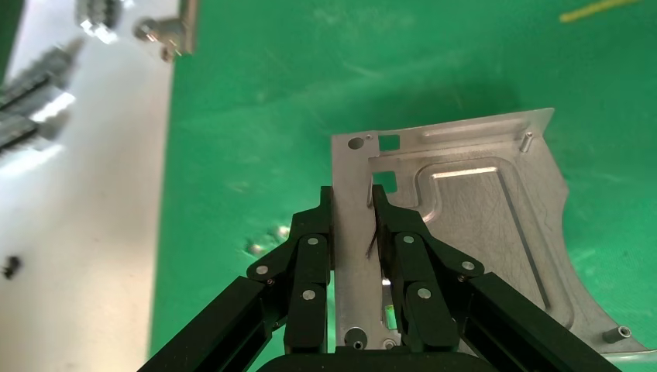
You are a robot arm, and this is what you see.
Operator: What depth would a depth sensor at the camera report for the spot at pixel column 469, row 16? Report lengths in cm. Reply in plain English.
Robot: Maybe 23.4cm.
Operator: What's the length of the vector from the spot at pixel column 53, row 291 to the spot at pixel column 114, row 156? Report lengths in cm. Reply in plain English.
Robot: ~18.0cm
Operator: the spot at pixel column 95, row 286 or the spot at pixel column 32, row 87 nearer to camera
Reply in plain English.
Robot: Should be the spot at pixel column 95, row 286.
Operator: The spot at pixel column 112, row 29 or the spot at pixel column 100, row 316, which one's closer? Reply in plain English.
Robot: The spot at pixel column 100, row 316 sits closer.
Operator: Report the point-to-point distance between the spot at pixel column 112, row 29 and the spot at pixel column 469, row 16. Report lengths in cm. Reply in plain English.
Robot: Close to 56.5cm.
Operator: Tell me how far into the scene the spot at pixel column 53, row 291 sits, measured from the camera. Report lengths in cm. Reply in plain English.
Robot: Approximately 40.6cm.
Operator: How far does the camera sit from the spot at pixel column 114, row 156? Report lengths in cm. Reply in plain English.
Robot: Roughly 44.8cm from the viewpoint.
